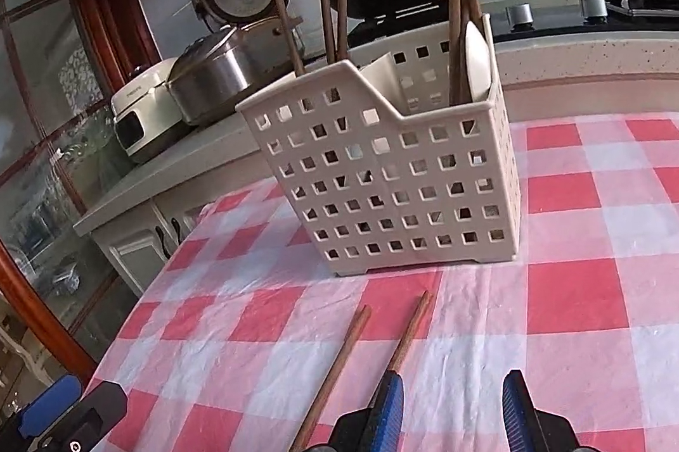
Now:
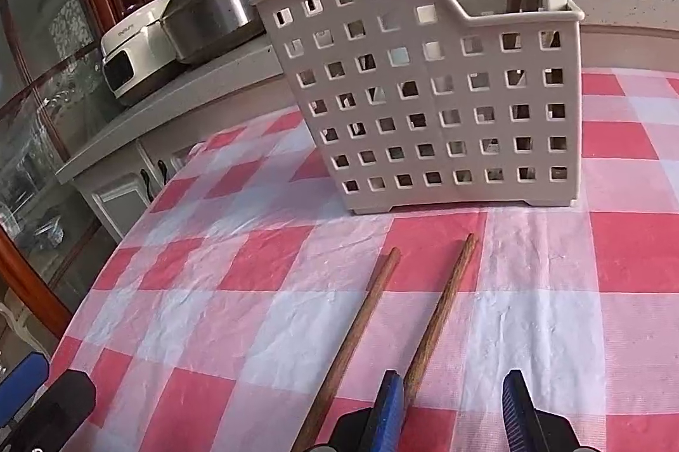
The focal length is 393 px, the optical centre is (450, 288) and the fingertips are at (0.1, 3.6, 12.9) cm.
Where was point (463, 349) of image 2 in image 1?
[413, 385]
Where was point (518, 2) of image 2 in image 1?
[458, 84]
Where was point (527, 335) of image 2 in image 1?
[463, 372]
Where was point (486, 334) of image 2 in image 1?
[432, 372]
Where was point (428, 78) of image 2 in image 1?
[379, 167]
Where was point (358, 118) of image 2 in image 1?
[330, 201]
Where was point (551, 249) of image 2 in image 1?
[490, 300]
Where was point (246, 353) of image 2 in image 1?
[252, 391]
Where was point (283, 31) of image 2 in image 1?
[264, 133]
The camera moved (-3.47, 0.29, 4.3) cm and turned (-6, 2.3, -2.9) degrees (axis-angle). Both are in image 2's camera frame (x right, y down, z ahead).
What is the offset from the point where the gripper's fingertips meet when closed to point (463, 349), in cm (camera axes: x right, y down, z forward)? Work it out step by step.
Match in image 1: (413, 385)
Lens distortion: small
Corrected for the turn = (413, 385) rotated by (6, -2.3, 2.9) degrees = (394, 340)
Shift in x = 394 - 463 = -69 px
Pixels from centre = 394 - 450 = -56 px
Depth = (focal length * move right - pixels from centre * move ahead) / shift = (393 * (-3.47) - (-56) * 4.3) / (-69) = (-1363.71 - (-240.8)) / (-69) = -1122.91 / (-69) = 16.3 cm
Right of the camera = (x - centre x) * depth / focal length = (463 - 450) * 16.3 / 393 = 0.5 cm
Down from the camera = (y - centre y) * depth / focal length = (349 - 288) * 16.3 / 393 = 2.5 cm
Offset = (right, down, depth) - fingertips = (0.5, 2.5, 16.3) - (0.1, 3.6, 12.9) = (0.4, -1.1, 3.4) cm
Would closing now pinch that exact spot? no
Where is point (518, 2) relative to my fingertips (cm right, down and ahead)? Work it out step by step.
Match in image 1: (458, 84)
Lens distortion: too large to triangulate
Depth ≈ 16.8 cm
Right of the camera ≈ 3.7 cm
Down from the camera ≈ -15.5 cm
Offset = (right, down, depth) - fingertips = (3.7, -15.5, 16.8) - (0.1, 3.6, 12.9) = (3.6, -19.1, 3.9) cm
Would closing now pinch that exact spot? no
